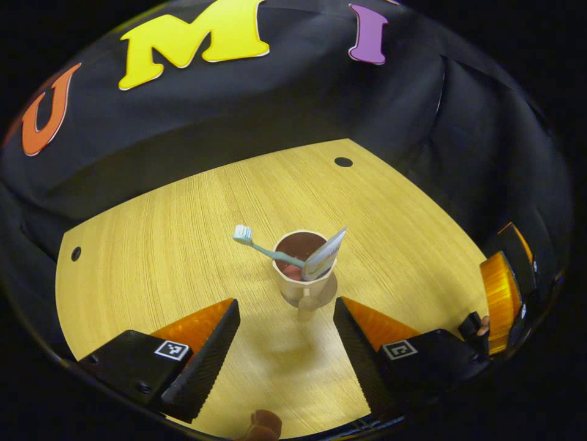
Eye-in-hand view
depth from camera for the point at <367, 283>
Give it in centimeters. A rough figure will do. 27 centimeters
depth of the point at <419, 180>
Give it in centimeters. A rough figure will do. 61 centimeters
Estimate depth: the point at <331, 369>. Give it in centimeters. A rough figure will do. 18 centimeters
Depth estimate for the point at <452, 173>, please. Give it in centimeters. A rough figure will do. 51 centimeters
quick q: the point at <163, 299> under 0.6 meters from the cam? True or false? True
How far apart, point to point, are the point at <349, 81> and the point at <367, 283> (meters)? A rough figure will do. 0.50 meters
